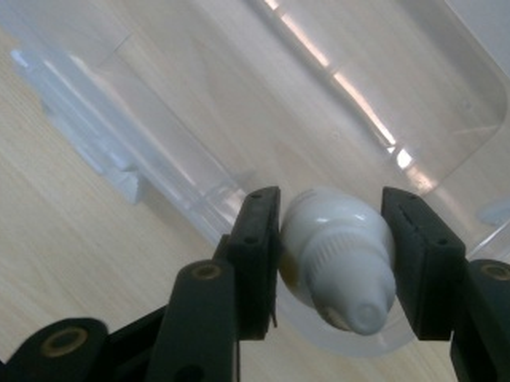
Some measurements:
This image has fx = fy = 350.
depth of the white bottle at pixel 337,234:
8.1 cm
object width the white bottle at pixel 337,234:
2.8 cm
